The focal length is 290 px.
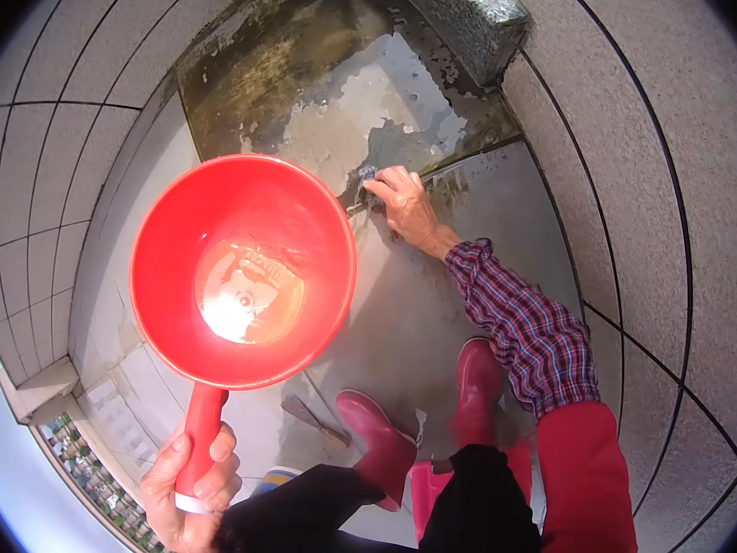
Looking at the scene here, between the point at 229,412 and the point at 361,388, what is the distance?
395mm

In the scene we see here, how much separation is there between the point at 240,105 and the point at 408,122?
33.7cm

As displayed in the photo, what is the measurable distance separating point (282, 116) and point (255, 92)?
0.302 ft

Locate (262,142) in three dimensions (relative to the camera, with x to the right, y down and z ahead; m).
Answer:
(-0.201, -0.255, 0.471)

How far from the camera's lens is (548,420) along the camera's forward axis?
183 millimetres

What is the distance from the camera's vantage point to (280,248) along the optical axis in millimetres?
320

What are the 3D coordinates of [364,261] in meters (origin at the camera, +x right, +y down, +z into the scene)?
(-0.007, -0.026, 0.500)

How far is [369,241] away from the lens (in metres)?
0.487

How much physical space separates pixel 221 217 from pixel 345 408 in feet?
1.438

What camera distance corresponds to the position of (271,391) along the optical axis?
2.010ft

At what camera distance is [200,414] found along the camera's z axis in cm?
16.6

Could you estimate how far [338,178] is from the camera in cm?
46.8

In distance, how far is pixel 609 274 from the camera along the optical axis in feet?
0.968

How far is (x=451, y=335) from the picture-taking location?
1.617 feet

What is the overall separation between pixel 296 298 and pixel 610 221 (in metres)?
0.400

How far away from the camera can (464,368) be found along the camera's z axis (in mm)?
470

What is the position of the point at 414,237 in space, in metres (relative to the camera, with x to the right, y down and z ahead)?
(0.063, -0.054, 0.386)

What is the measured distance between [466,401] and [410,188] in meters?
0.366
